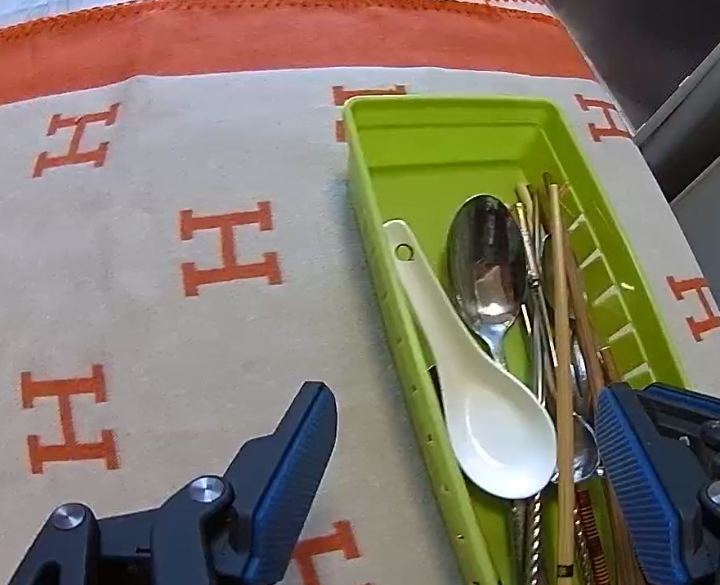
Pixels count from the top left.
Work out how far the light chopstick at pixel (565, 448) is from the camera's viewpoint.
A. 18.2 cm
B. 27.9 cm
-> A
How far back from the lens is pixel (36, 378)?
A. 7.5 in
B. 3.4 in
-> A
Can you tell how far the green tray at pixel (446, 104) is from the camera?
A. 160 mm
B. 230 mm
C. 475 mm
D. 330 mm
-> B
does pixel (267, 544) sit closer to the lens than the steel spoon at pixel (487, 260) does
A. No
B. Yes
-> B
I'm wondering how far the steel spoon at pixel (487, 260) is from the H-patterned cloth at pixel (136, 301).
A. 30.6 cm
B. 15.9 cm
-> B
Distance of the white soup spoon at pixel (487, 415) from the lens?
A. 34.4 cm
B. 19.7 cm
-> B
